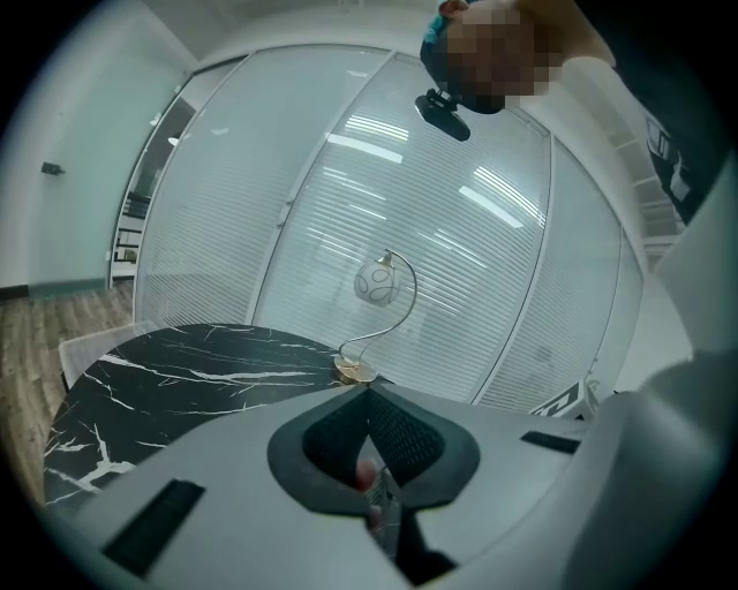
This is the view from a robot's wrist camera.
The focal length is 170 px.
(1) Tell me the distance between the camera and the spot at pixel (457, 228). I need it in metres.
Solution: Approximately 0.631 meters
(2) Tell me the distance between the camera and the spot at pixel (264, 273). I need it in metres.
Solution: Approximately 0.635 meters
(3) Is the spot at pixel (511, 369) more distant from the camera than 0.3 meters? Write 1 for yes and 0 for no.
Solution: 1
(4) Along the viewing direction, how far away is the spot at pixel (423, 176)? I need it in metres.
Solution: Approximately 0.606 meters
